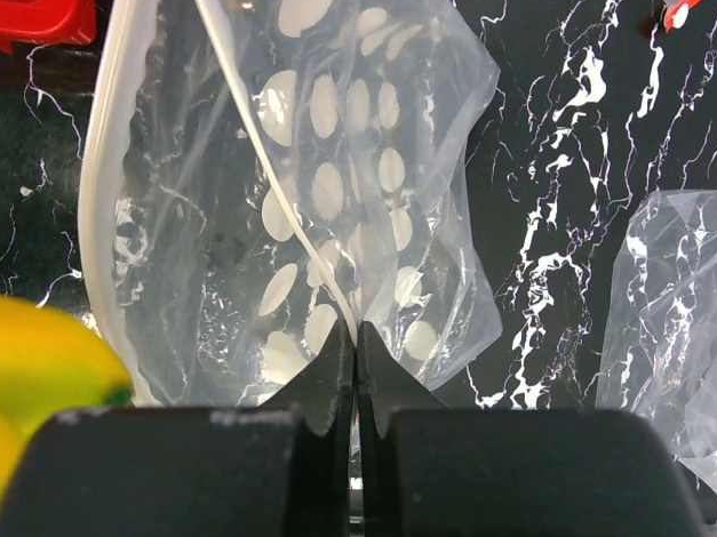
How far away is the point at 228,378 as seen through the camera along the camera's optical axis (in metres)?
0.311

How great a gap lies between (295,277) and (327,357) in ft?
0.673

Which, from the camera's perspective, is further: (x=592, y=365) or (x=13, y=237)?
(x=592, y=365)

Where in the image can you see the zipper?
(98, 199)

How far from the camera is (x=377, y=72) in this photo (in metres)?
0.298

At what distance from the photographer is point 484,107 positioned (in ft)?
1.051

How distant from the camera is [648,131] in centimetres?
35.1

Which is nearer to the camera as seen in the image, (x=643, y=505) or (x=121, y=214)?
(x=643, y=505)

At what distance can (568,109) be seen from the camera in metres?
0.334

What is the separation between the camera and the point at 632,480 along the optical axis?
3.1cm

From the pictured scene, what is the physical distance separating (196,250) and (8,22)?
0.145m

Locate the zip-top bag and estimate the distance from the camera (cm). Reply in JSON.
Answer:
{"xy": [333, 165], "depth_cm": 30.1}

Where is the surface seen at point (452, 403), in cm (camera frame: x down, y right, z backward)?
(11.0, 7.6, -36.3)

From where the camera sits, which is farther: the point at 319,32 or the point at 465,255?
the point at 465,255

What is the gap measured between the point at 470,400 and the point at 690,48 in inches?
12.79

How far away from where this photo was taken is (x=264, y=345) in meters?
0.315

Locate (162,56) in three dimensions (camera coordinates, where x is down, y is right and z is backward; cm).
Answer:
(-12.9, -11.9, -27.1)

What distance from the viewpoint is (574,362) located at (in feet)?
1.241

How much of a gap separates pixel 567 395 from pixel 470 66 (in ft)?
0.922
